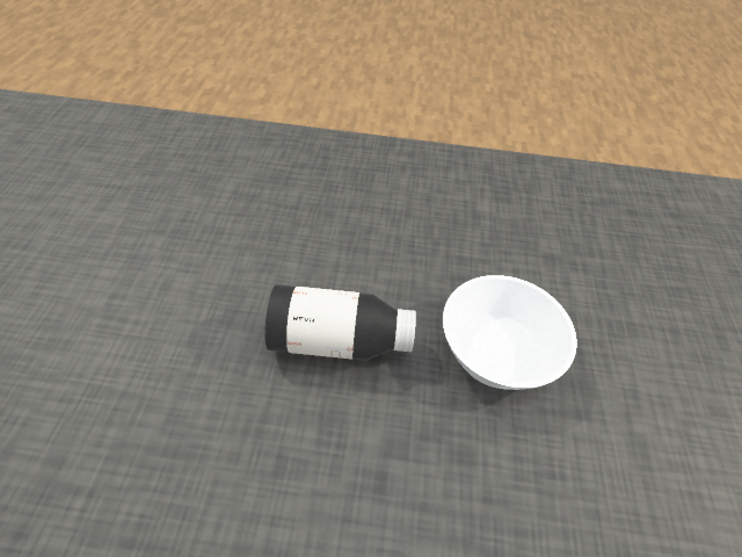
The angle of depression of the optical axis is 51°.
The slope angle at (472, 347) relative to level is 0°.
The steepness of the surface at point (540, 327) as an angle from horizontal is 63°.
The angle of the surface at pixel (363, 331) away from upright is 48°.
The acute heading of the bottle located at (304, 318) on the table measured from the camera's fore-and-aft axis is 89°.
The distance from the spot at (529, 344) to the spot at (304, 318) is 17.6 centimetres.
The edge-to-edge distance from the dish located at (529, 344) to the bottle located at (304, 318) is 2.0 centimetres.
